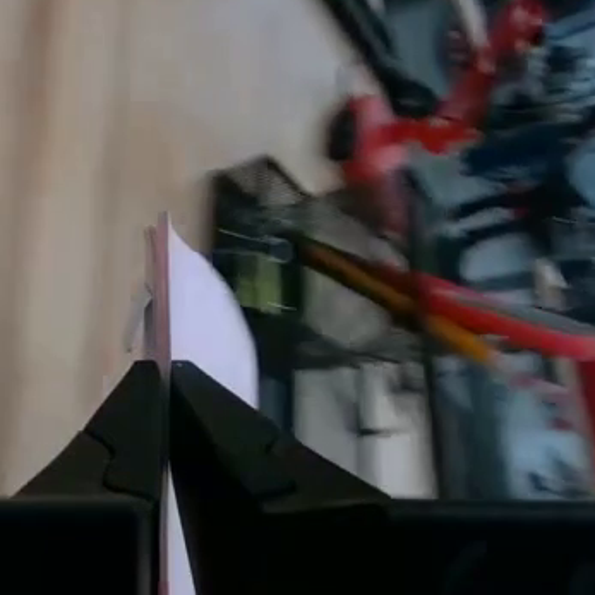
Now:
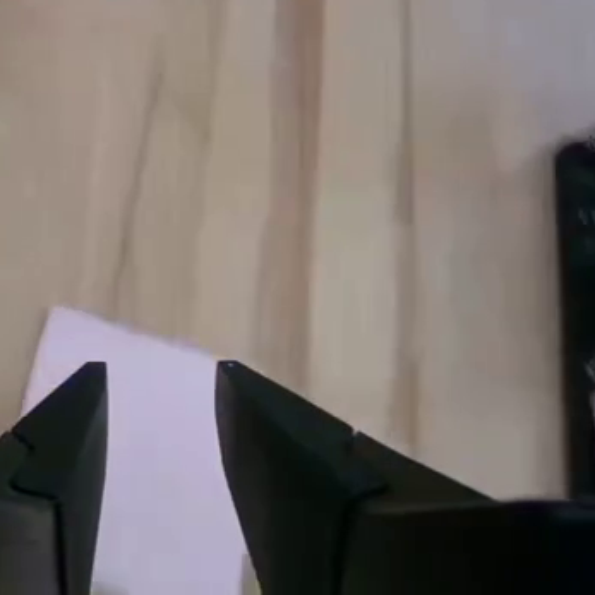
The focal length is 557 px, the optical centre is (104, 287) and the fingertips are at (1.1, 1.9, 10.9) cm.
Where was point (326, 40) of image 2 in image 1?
[60, 43]
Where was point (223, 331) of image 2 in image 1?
out of view
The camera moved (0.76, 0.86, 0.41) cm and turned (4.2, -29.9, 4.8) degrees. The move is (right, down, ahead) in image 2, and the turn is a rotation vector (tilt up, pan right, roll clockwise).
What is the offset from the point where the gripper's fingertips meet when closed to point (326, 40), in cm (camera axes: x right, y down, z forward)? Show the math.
Same point in image 1: (60, 43)
Lens distortion: small, but the point shifts too little to triangulate reliably
Estimated depth ≈ 23.9 cm
Right of the camera = (x - centre x) * depth / focal length = (326 - 104) * 23.9 / 557 = 9.5 cm
Down from the camera = (y - centre y) * depth / focal length = (40 - 287) * 23.9 / 557 = -10.6 cm
Offset = (right, down, depth) - fingertips = (9.5, -10.6, 23.9) - (1.1, 1.9, 10.9) = (8.4, -12.5, 13.0) cm
Between the fingers? no
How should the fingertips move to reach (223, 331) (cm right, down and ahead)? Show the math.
Same point in image 1: out of view, so can't triangulate
Estimated depth ≈ 18.8 cm
Right of the camera = (x - centre x) * depth / focal length = (223 - 104) * 18.8 / 557 = 4.0 cm
Down from the camera = (y - centre y) * depth / focal length = (331 - 287) * 18.8 / 557 = 1.5 cm
Offset = (right, down, depth) - fingertips = (4.0, 1.5, 18.8) - (1.1, 1.9, 10.9) = (2.9, -0.4, 7.9) cm
Between the fingers? no
